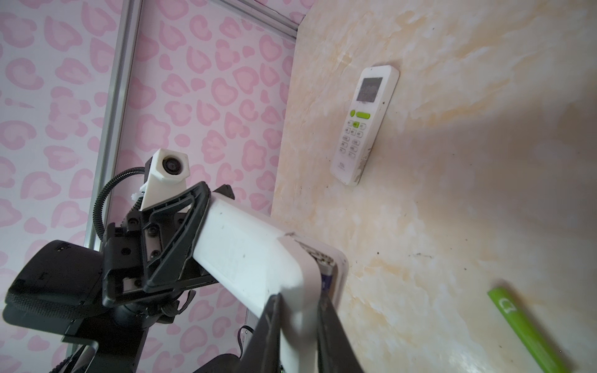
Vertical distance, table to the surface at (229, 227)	16.6 centimeters.
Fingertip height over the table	14.2 centimeters.
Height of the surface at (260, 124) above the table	4.8 centimeters.
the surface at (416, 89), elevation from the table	0.0 centimeters.
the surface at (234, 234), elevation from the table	16.3 centimeters.
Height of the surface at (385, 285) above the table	0.0 centimeters.
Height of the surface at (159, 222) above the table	21.5 centimeters.
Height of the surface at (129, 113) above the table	36.9 centimeters.
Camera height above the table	18.8 centimeters.
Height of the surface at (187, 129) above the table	23.9 centimeters.
